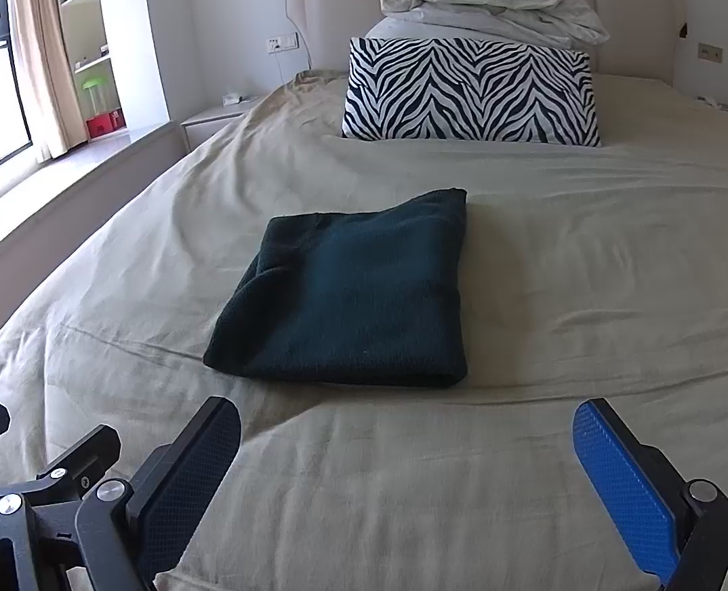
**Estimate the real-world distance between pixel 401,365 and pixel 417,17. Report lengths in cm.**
Around 96.6 cm.

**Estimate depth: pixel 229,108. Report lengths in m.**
Somewhere near 1.812 m.

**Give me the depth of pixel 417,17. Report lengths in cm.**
It's roughly 89.9 cm from the lens.

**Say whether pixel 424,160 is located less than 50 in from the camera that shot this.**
yes

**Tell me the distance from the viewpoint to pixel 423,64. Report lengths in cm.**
81.7 cm.

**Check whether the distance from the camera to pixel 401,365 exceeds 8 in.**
yes

